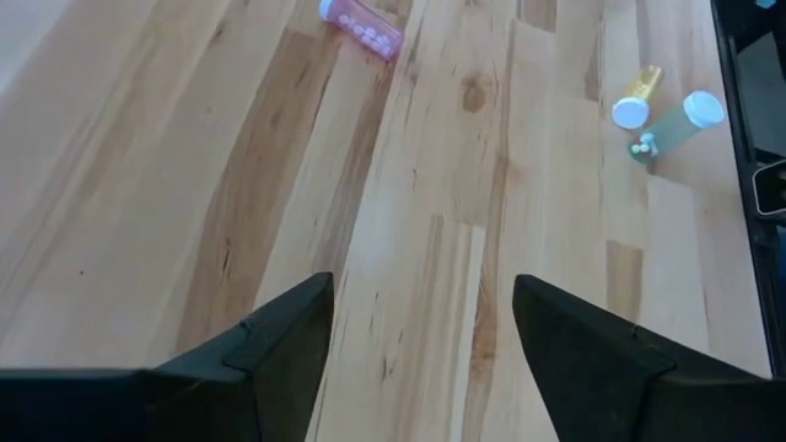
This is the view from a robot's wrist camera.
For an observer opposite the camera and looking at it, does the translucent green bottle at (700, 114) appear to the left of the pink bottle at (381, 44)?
yes

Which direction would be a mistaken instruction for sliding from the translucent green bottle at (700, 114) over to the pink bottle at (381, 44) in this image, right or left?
right

